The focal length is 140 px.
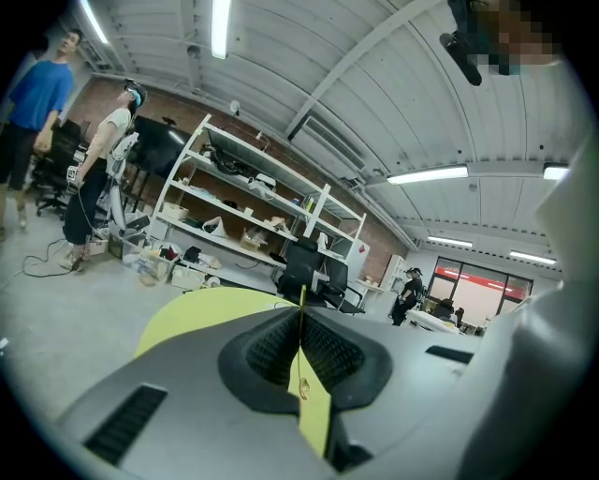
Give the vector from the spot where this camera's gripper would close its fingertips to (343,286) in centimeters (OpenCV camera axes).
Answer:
(79.9, 78.6, 223.1)

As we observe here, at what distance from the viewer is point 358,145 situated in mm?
2251

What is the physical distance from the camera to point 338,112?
1754 mm

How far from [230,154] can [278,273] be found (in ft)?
7.872

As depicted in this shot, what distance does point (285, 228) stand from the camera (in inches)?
94.46

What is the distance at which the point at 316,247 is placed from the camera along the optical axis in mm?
2190

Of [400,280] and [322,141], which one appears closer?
[322,141]

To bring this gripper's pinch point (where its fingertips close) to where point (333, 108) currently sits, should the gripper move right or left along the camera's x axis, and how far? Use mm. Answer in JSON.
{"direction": "right", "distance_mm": 545}

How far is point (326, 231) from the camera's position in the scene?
307.9cm

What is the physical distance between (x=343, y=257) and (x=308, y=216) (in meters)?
1.063

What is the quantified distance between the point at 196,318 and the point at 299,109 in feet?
9.676

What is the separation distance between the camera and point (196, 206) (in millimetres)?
2124

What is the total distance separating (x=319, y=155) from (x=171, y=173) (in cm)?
249.0

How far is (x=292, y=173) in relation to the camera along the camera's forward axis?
206.1 centimetres

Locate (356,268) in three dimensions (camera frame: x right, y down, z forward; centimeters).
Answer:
(126.1, 65.6, 290.4)

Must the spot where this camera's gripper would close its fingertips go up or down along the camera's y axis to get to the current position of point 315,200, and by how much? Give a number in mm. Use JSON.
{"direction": "up", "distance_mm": 793}

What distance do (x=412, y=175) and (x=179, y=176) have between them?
3.806 meters

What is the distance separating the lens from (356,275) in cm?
293.0

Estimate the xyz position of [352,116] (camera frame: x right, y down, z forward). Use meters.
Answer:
(0.840, -1.863, 1.712)

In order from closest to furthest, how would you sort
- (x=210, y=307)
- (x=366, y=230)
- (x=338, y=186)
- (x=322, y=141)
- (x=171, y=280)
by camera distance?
(x=210, y=307) < (x=171, y=280) < (x=322, y=141) < (x=338, y=186) < (x=366, y=230)

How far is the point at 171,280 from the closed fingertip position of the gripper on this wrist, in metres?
2.003

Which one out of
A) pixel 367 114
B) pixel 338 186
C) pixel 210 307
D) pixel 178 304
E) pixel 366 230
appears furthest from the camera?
pixel 366 230

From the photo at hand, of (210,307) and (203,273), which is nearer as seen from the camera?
(210,307)

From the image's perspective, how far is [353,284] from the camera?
3062 mm

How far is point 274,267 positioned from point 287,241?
0.596m

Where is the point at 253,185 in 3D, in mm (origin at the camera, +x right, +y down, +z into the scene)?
(-583, -698, 1766)

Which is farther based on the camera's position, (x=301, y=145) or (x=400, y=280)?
(x=400, y=280)
